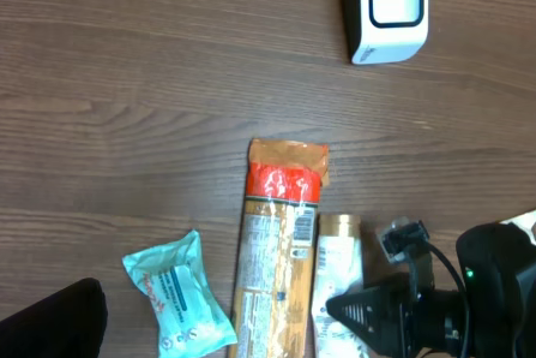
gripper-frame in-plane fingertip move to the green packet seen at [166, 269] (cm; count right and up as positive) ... (-15, -21)
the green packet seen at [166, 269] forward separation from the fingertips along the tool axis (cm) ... 25
